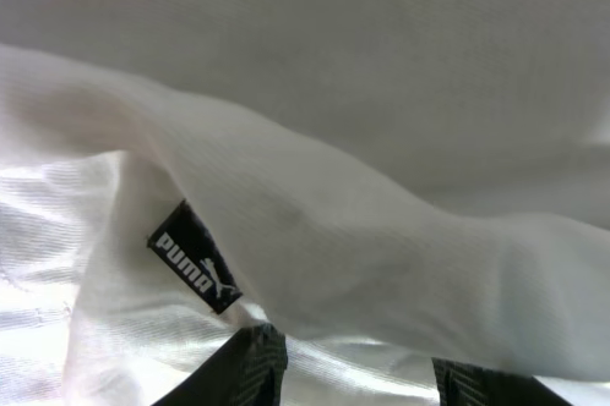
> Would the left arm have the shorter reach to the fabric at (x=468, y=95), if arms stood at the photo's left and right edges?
no
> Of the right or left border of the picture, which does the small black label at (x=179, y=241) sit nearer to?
left
